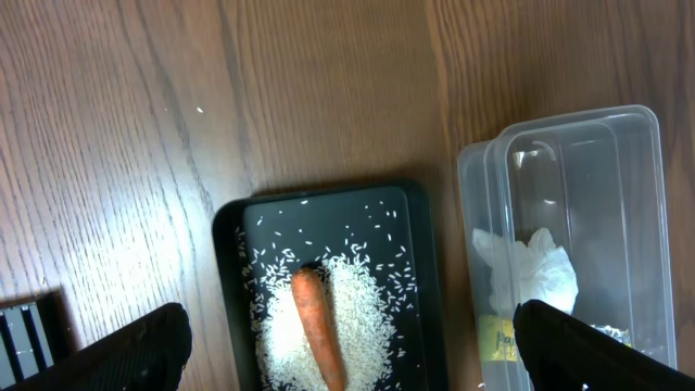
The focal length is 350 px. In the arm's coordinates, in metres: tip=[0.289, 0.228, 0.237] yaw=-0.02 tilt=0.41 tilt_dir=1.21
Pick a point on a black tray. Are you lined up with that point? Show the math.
Black tray: pixel (331, 210)
Spot straight below the gripper: (312, 212)
Gap right in the image ≈ 0.018 m
Gap up in the image ≈ 0.002 m
Image right, in the arm's axes = (cos(yaw), sin(yaw)) = (cos(-0.02), sin(-0.02)) = (1.000, -0.020)
Image up, in the arm's axes = (-sin(yaw), cos(yaw)) = (0.020, 1.000)
Move = gap right × image right + gap up × image up = 0.018 × (1.000, -0.020) + 0.002 × (0.020, 1.000) = (0.018, 0.002) m
Target = tip + move = (0.289, 0.228) + (0.018, 0.002) = (0.307, 0.230) m
Distance to move = √(0.018² + 0.002²) = 0.018 m
Lined up (within 0.02 m)? 0.018 < 0.02, so yes
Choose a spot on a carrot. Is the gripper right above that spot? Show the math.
Carrot: pixel (307, 289)
Spot straight below the gripper: (312, 212)
Gap right in the image ≈ -0.005 m
Gap up in the image ≈ -0.067 m
Image right, in the arm's axes = (cos(yaw), sin(yaw)) = (cos(-0.02), sin(-0.02)) = (1.000, -0.020)
Image up, in the arm's axes = (-sin(yaw), cos(yaw)) = (0.020, 1.000)
Move = gap right × image right + gap up × image up = -0.005 × (1.000, -0.020) + (-0.067) × (0.020, 1.000) = (-0.006, -0.067) m
Target = tip + move = (0.289, 0.228) + (-0.006, -0.067) = (0.283, 0.161) m
Distance to move = √((-0.006)² + (-0.067)²) = 0.067 m
Lined up (within 0.02 m)? 0.067 ≥ 0.02, so no
